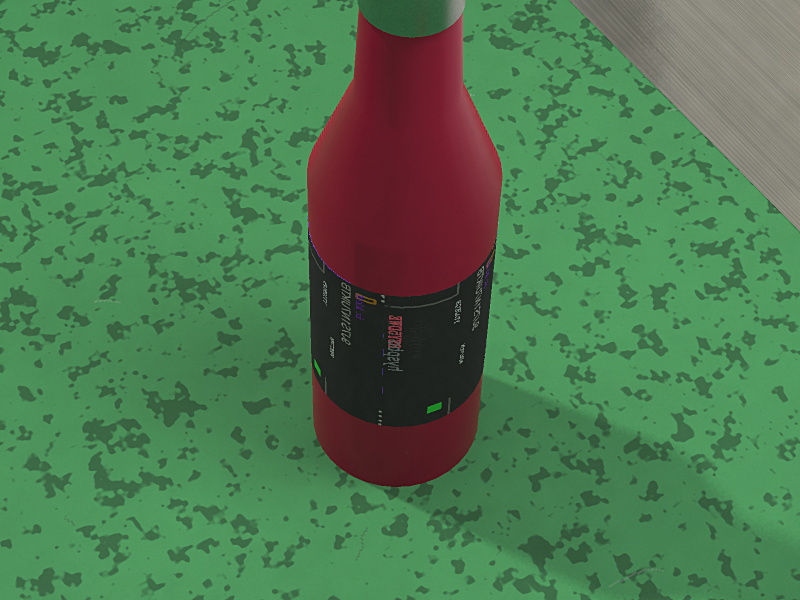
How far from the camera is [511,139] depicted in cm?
79.8

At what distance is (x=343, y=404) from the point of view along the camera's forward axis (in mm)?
670

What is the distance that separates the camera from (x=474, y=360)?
2.170ft

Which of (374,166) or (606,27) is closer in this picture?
(374,166)

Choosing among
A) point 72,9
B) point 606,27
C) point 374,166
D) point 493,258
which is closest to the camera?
point 374,166

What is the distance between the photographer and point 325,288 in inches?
24.66

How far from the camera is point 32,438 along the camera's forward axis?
0.71 meters

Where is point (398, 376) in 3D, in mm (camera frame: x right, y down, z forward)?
(0, 25, 645)

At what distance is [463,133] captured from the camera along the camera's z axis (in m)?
0.58

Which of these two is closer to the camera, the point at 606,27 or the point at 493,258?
the point at 493,258

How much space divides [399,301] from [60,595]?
165mm

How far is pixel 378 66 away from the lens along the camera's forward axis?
0.55 metres

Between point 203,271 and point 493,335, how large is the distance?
113 mm

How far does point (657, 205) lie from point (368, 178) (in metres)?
0.23

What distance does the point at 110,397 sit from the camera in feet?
2.37

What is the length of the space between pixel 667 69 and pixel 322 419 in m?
0.76

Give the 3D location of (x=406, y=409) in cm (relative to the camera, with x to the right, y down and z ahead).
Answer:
(0.2, 3.6, 66.1)

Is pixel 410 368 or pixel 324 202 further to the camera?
pixel 410 368

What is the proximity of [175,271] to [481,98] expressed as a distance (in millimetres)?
149

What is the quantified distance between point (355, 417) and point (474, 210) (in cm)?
11.0

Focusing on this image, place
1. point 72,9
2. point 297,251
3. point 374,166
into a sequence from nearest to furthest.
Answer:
point 374,166
point 297,251
point 72,9

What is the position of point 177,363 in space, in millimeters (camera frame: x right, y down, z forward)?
(-82, 23, 731)

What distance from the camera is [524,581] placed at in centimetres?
68.2
